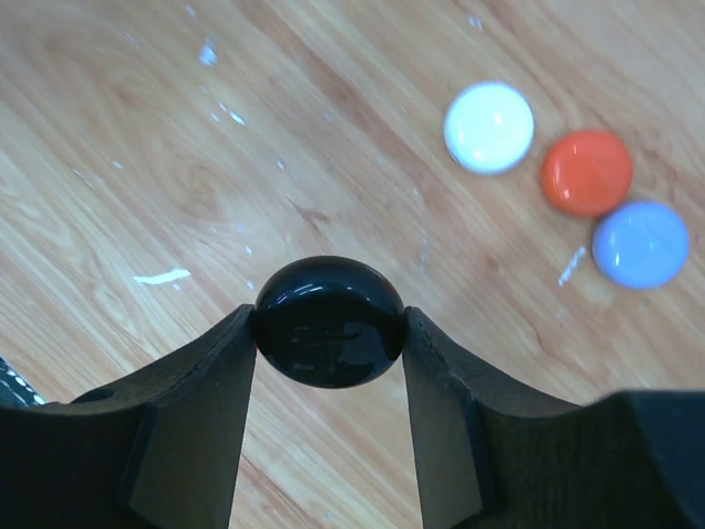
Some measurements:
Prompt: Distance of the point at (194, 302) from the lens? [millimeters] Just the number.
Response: 262

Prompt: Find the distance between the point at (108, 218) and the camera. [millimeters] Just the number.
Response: 261

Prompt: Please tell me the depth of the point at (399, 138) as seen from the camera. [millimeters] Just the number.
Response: 255

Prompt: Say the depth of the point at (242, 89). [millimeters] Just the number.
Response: 256

